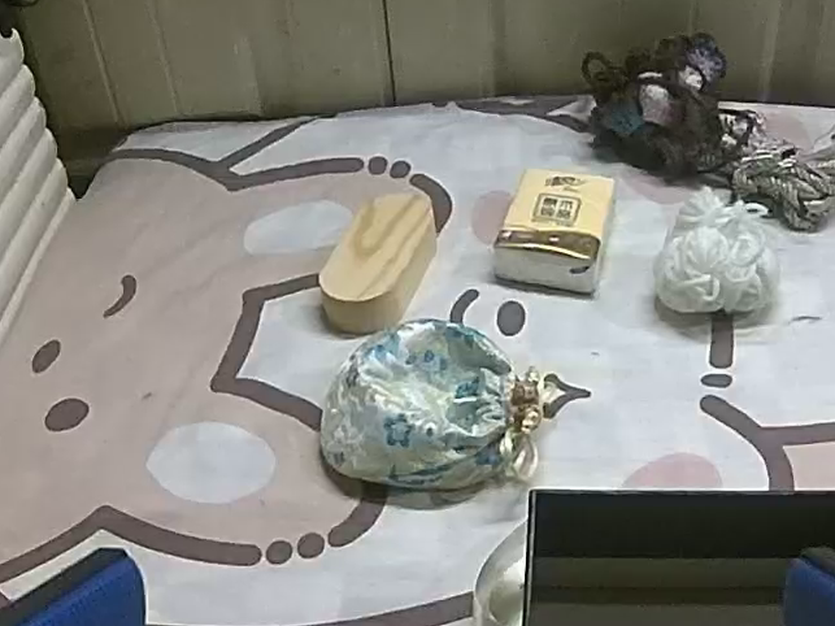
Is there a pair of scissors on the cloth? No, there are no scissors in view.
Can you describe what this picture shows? Several small items, including a drawstring pouch with blue flowers, a wooden piece with rounded ends, a yellow and white packet, a white mesh puff and some dark yarn, lie on a cloth printed with cartoon faces.
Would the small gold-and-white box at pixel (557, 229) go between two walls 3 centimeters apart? No.
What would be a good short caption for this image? Assorted household items on a cartoon-print cloth.
